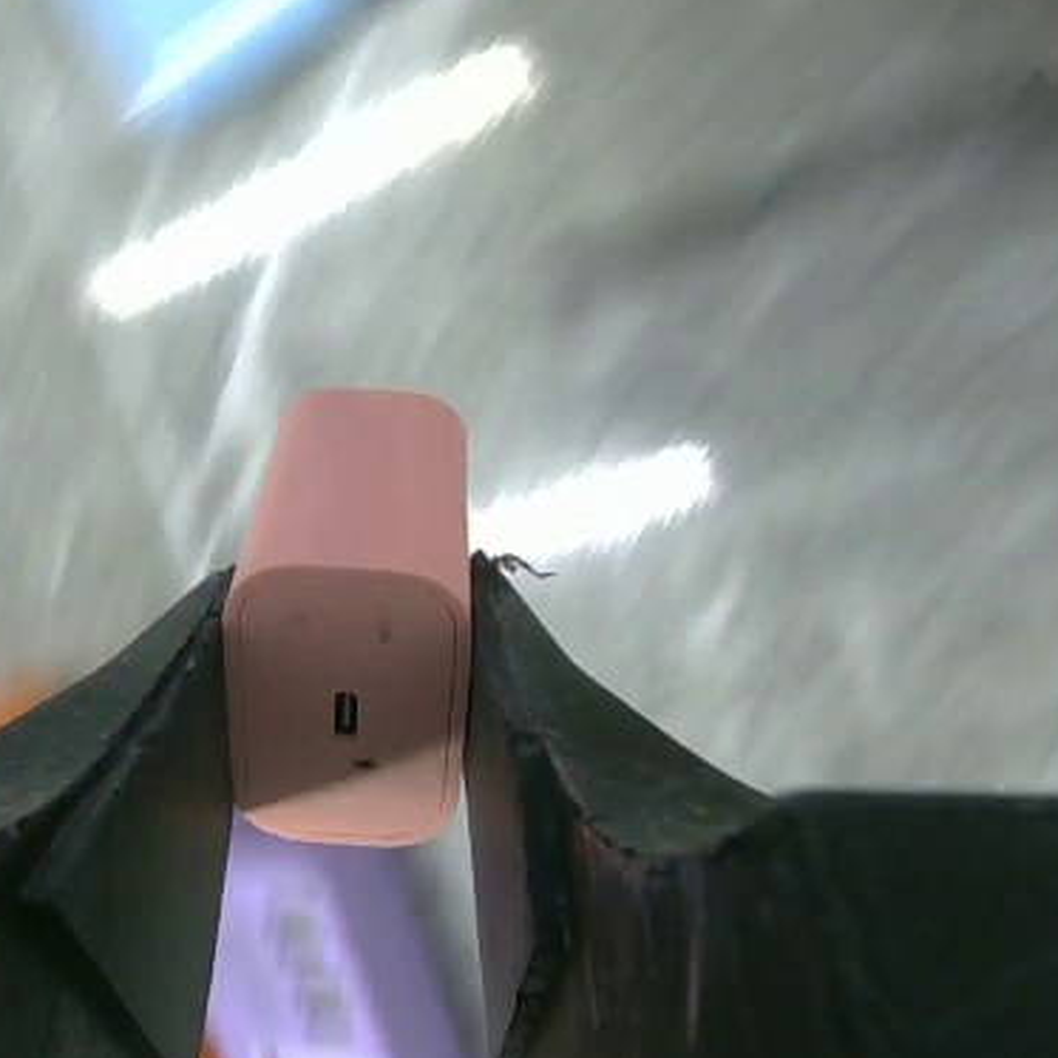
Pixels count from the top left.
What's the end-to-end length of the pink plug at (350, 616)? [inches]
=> I'd guess 2.3 in.
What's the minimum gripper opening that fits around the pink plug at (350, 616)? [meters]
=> Maybe 0.027 m.
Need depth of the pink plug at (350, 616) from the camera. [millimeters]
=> About 120 mm from the camera.
